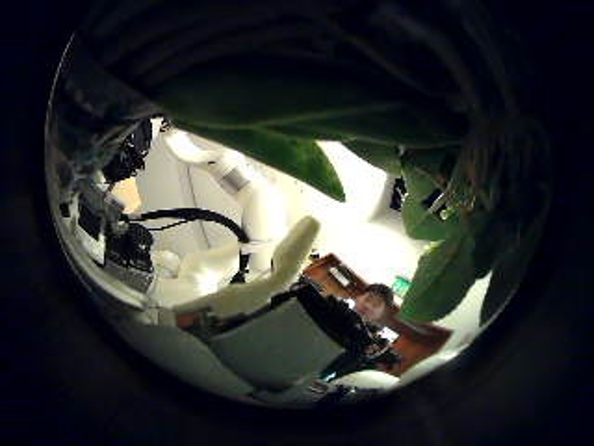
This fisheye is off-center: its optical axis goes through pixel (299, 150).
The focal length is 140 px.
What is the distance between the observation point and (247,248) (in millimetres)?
222
